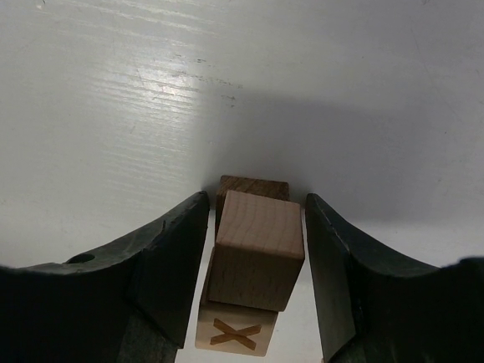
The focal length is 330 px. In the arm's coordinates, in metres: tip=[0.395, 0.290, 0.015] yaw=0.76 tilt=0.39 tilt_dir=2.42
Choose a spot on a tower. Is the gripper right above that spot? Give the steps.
Tower: at (236, 334)
Where the gripper would land: (255, 201)
Error right in the image ≈ -0.005 m
Error up in the image ≈ -0.033 m
Image right, in the arm's axes = (cos(yaw), sin(yaw)) = (cos(0.76), sin(0.76)) = (0.725, 0.689)
Image up, in the arm's axes = (-sin(yaw), cos(yaw)) = (-0.689, 0.725)
Move = error right × image right + error up × image up = -0.005 × (0.725, 0.689) + (-0.033) × (-0.689, 0.725) = (0.019, -0.027) m
New position = tip + move = (0.395, 0.290) + (0.019, -0.027) = (0.414, 0.263) m
Length of the move = √(0.019² + (-0.027)²) = 0.033 m
Lined up (within 0.02 m)? 0.033 ≥ 0.02, so no
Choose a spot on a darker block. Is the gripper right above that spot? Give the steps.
Darker block: at (252, 186)
Where the gripper would land: (255, 201)
Error right in the image ≈ 0.000 m
Error up in the image ≈ 0.010 m
Image right, in the arm's axes = (cos(yaw), sin(yaw)) = (cos(0.76), sin(0.76)) = (0.725, 0.689)
Image up, in the arm's axes = (-sin(yaw), cos(yaw)) = (-0.689, 0.725)
Move = error right × image right + error up × image up = 0.000 × (0.725, 0.689) + 0.010 × (-0.689, 0.725) = (-0.007, 0.007) m
New position = tip + move = (0.395, 0.290) + (-0.007, 0.007) = (0.388, 0.297) m
Length of the move = √((-0.007)² + 0.007²) = 0.010 m
Lined up (within 0.02 m)? 0.010 < 0.02, so yes
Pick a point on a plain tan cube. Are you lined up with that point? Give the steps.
Plain tan cube: at (257, 250)
Where the gripper would land: (255, 201)
Error right in the image ≈ 0.004 m
Error up in the image ≈ 0.010 m (measured in the arm's xy plane; from this camera angle, the point appears below the landing spot)
Image right, in the arm's axes = (cos(yaw), sin(yaw)) = (cos(0.76), sin(0.76)) = (0.725, 0.689)
Image up, in the arm's axes = (-sin(yaw), cos(yaw)) = (-0.689, 0.725)
Move = error right × image right + error up × image up = 0.004 × (0.725, 0.689) + 0.010 × (-0.689, 0.725) = (-0.004, 0.010) m
New position = tip + move = (0.395, 0.290) + (-0.004, 0.010) = (0.391, 0.300) m
Length of the move = √((-0.004)² + 0.010²) = 0.011 m
Lined up (within 0.02 m)? 0.011 < 0.02, so yes
